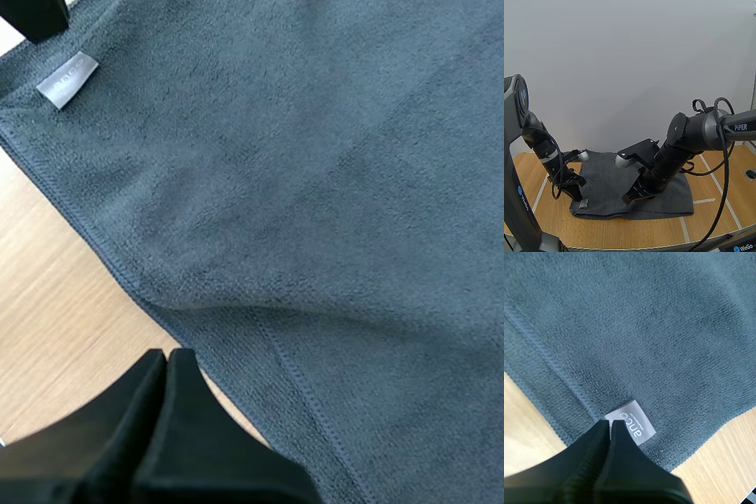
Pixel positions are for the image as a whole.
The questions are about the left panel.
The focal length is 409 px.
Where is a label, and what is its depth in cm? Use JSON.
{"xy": [66, 81], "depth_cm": 22.2}
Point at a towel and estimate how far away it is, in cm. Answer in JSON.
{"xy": [349, 156], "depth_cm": 20.5}
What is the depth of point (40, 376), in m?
0.205
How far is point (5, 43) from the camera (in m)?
0.238
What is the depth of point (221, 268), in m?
0.195
